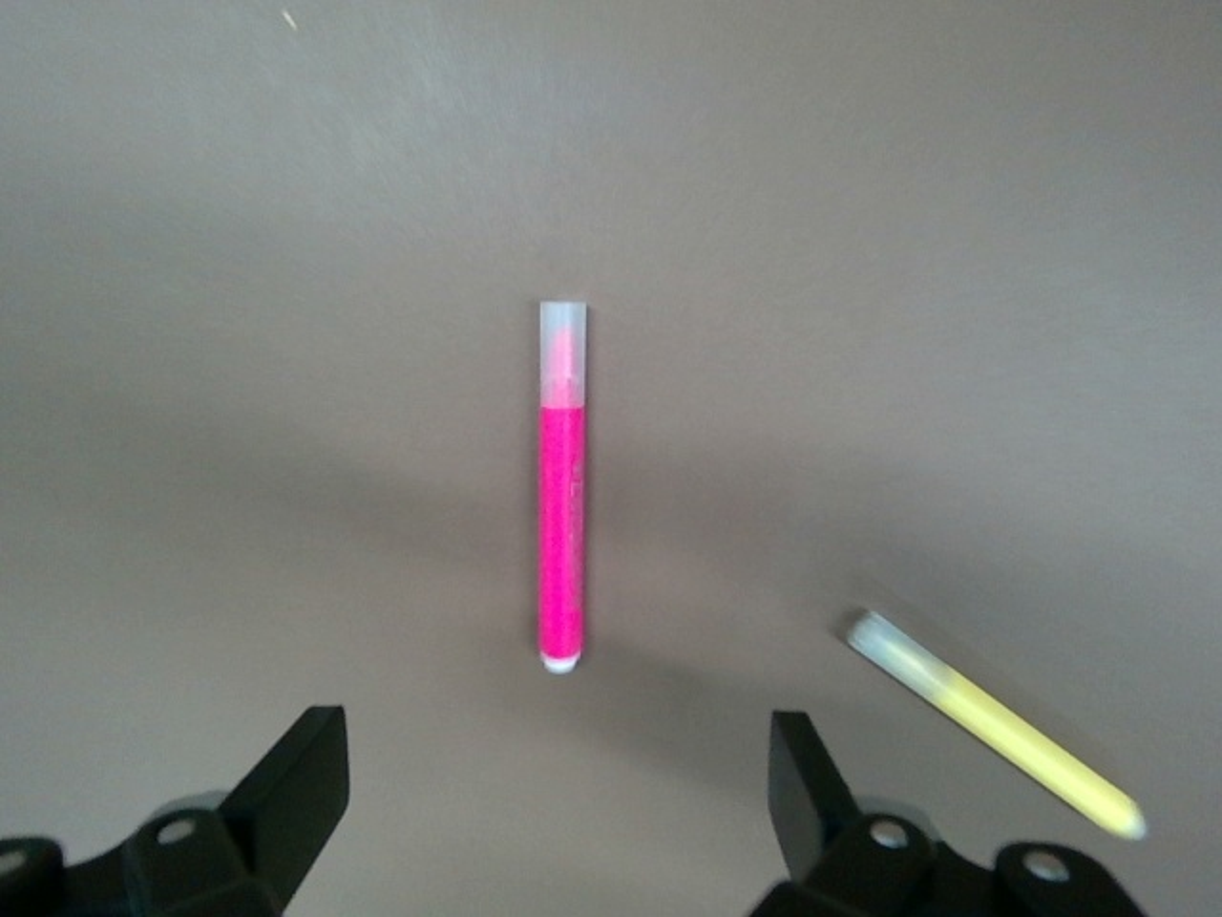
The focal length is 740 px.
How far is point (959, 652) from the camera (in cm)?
27.5
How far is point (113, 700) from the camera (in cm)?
29.2
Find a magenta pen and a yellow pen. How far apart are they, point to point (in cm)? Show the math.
Magenta pen: pixel (560, 486), depth ≈ 25.8 cm
Yellow pen: pixel (993, 726), depth ≈ 27.0 cm
Offset in the image plane ≈ 18.2 cm
Depth offset = 27.0 − 25.8 = 1.2 cm
Distance = √(offset in the image plane² + depth offset²) = √(18.2² + 1.2²) = 18.2 cm
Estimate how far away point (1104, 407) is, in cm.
25.5
